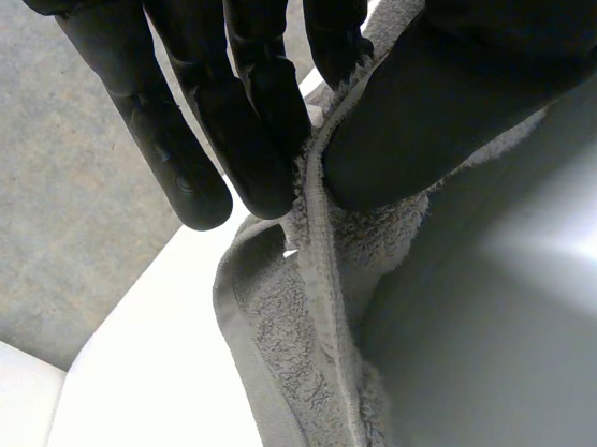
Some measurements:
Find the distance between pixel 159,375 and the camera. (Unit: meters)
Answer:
Looks like 0.454 metres.
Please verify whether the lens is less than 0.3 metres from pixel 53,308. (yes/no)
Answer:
no
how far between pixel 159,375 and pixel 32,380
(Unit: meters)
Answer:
Around 0.258 metres.
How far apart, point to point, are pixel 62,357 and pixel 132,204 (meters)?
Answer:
Around 0.259 metres.
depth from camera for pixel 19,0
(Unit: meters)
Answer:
Roughly 0.561 metres from the viewpoint.
